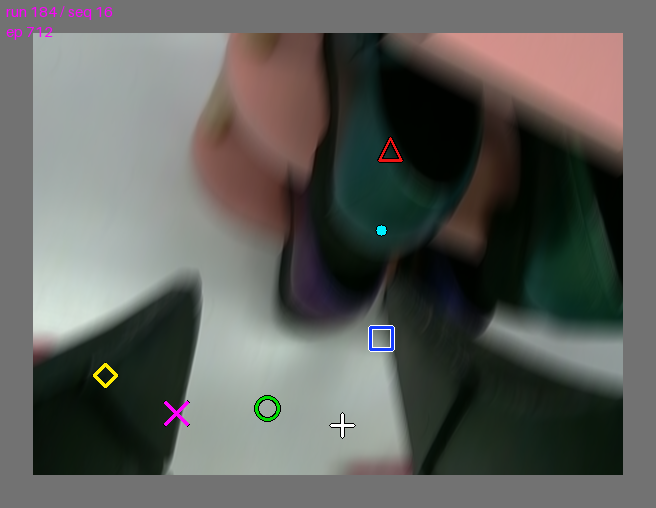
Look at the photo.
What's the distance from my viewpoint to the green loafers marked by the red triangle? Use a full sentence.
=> The green loafers marked by the red triangle lies at roughly 277 millimeters from the camera.
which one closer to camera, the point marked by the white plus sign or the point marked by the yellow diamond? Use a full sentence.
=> Between the point marked by the white plus sign and the point marked by the yellow diamond, the one closer to the camera is the point marked by the yellow diamond.
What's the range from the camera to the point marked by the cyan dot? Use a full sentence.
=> The point marked by the cyan dot sits 305 millimeters from the camera.
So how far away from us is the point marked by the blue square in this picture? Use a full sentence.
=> The distance between the lens and the point marked by the blue square is 575 millimeters.
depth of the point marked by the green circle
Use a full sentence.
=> The point marked by the green circle sits 509 millimeters from the camera.
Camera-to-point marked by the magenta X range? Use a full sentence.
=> The camera sees the point marked by the magenta X at a depth of 124 millimeters.
